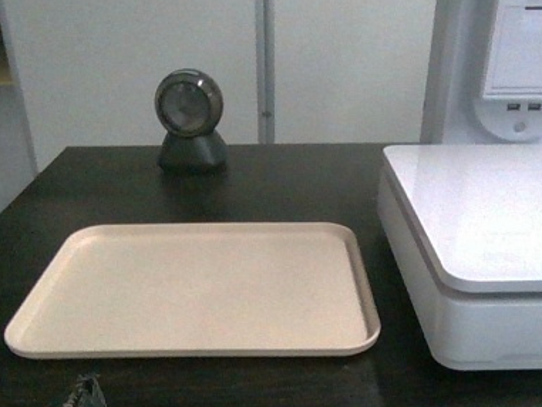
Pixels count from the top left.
(1) Which is closer to the gripper's jaws: the beige tray, or the white scale at pixel (x=518, y=309)?
Solution: the white scale
